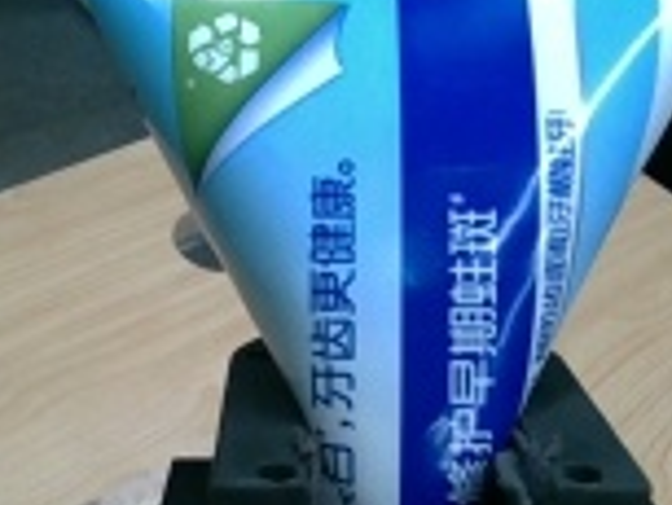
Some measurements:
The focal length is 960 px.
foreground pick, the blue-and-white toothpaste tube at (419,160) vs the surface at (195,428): blue-and-white toothpaste tube at (419,160)
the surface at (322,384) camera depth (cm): 8.5
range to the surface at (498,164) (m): 0.082
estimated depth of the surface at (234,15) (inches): 3.2
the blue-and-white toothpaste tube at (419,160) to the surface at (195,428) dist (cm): 32.8
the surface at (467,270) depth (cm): 8.3
